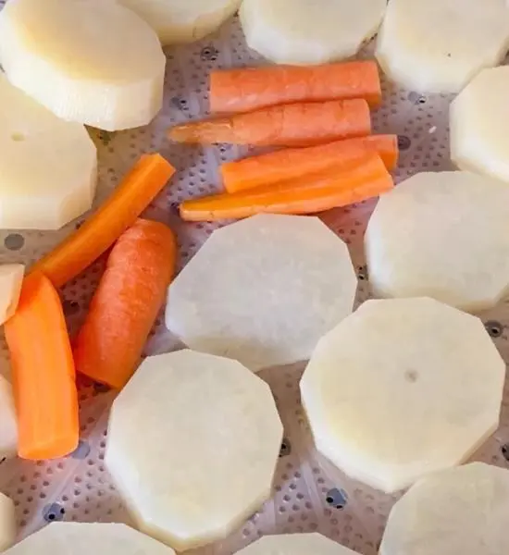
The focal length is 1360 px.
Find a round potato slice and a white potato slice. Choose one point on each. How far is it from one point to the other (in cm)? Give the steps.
Round potato slice: at (403, 390), depth: about 44.1 cm
White potato slice: at (193, 447), depth: about 43.3 cm
Difference across the image: about 7.0 cm
Depth difference = 44.1 - 43.3 = 0.8 cm
Total distance = sqrt(difference across the image^2 + depth difference^2) = sqrt(7.0^2 + 0.8^2) = 7.0 cm
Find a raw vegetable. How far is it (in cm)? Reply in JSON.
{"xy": [296, 192], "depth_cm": 49.2}
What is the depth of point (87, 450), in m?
0.447
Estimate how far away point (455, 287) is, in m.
0.470
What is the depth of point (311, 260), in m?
0.475
